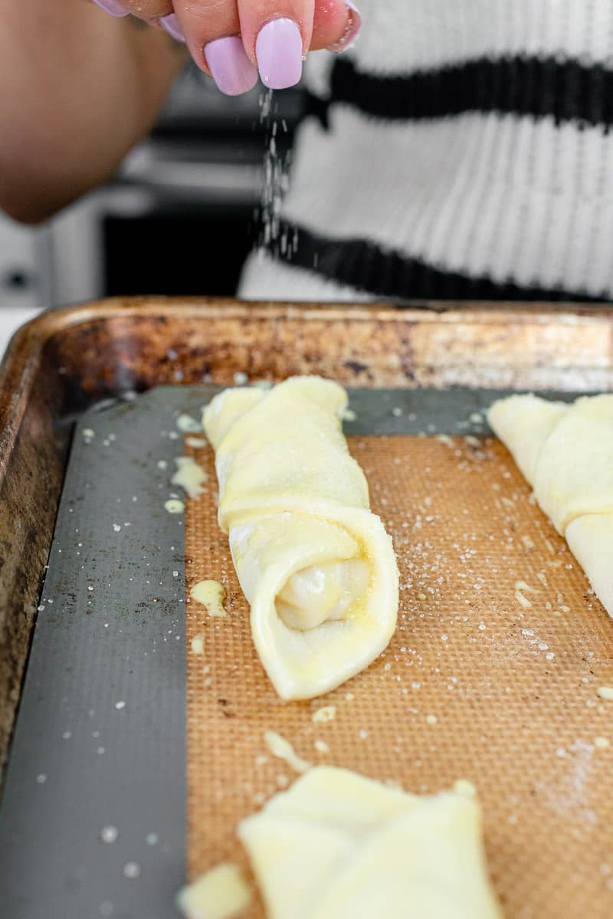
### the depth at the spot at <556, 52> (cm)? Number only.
41

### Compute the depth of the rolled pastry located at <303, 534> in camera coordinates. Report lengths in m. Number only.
0.33

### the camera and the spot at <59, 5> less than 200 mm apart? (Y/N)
N

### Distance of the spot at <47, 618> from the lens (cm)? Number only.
32

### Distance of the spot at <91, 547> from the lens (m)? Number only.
0.34

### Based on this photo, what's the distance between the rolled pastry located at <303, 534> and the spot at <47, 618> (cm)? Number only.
7

